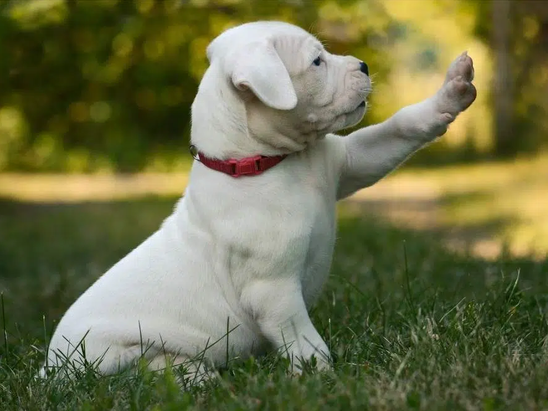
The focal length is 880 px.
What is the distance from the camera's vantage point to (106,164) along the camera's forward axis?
1700 cm

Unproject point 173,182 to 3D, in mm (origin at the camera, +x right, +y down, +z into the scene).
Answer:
(-1642, -370, 14343)

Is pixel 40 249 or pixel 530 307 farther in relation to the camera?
pixel 40 249

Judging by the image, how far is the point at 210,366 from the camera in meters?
3.08

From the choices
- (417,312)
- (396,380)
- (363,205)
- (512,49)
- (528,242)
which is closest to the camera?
(396,380)

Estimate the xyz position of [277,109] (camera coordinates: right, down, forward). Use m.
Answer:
(0.01, -0.31, 2.84)

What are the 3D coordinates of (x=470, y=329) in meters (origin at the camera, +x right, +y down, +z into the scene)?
(0.68, 0.43, 3.02)

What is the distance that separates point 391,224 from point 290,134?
16.5 feet

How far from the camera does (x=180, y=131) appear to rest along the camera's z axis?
18039 mm

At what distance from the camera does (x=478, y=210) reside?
9.57 m

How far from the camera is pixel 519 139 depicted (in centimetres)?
1793

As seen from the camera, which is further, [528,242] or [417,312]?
[528,242]

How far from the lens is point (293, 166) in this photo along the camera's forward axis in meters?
2.97

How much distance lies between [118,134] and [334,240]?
560 inches

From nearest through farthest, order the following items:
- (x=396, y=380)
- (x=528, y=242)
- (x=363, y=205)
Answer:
(x=396, y=380), (x=528, y=242), (x=363, y=205)

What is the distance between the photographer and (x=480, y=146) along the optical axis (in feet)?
60.5

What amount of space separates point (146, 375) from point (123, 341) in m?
0.27

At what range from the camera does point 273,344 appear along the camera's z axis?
9.64ft

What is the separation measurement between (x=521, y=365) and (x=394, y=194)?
32.2 ft

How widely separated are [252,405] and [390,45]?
17.2m

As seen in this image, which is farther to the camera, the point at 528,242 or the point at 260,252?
the point at 528,242

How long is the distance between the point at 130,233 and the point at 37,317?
11.0 ft

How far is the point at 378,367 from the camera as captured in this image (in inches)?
111
